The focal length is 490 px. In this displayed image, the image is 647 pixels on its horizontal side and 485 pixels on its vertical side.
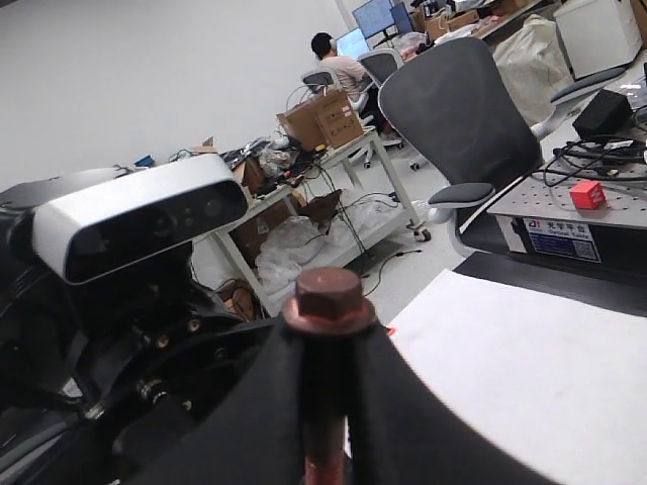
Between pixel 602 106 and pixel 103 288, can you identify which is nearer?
pixel 103 288

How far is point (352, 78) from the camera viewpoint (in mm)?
3467

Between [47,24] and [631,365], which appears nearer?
[631,365]

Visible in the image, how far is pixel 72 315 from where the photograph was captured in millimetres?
219

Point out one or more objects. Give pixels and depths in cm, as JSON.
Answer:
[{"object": "printed label", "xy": [561, 239], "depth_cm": 75.0}]

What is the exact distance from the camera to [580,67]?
3323mm

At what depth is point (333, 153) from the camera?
2254mm

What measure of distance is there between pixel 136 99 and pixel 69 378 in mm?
3390

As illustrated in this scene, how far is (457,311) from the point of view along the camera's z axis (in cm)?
70.4

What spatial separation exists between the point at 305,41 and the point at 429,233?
6.592 ft

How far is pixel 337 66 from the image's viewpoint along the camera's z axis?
343.3cm

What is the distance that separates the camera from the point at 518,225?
0.826 metres

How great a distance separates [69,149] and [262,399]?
138.03 inches

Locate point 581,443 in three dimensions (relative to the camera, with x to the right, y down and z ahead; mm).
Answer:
(236, 205, 459)

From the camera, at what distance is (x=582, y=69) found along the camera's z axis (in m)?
3.321

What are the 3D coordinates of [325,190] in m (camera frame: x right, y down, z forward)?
(-0.002, -0.171, 2.754)

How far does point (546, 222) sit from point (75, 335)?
707 millimetres

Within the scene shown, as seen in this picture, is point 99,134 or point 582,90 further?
point 99,134
